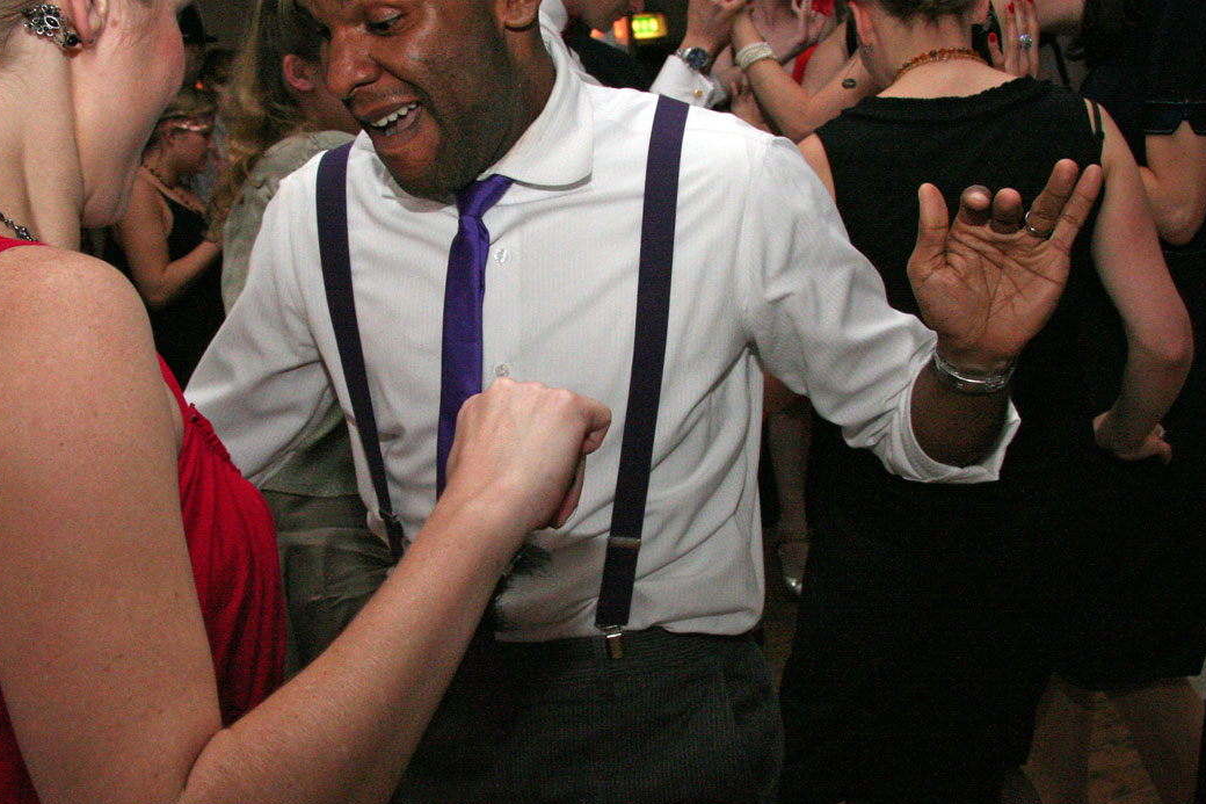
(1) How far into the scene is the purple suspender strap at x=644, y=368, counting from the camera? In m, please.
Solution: about 1.25 m
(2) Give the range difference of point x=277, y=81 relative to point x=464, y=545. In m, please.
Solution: about 1.06 m
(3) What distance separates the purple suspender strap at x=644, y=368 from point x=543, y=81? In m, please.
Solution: about 0.28 m
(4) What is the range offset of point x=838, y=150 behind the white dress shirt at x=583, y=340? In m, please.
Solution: about 0.46 m
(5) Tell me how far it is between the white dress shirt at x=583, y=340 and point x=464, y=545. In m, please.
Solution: about 0.39 m
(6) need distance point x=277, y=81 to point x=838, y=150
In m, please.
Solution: about 0.71 m
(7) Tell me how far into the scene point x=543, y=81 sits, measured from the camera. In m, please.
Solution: about 1.36 m
